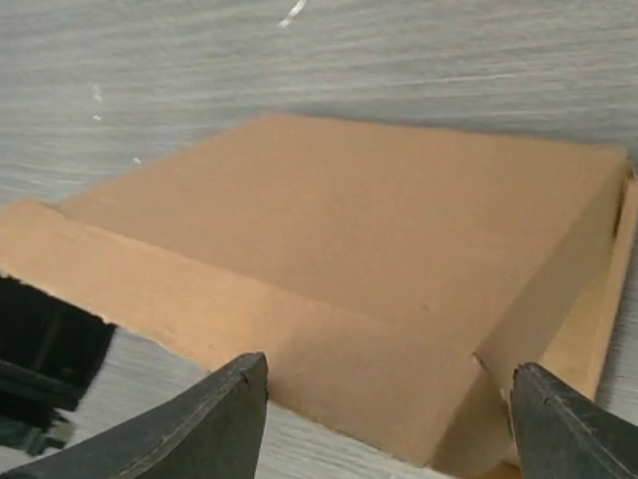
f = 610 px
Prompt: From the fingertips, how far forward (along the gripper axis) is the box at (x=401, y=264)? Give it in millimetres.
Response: 42 mm.

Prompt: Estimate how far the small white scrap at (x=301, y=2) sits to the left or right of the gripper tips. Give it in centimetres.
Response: 5.3 cm to the left.

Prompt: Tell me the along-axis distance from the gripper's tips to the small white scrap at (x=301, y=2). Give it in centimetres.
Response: 26.0 cm.

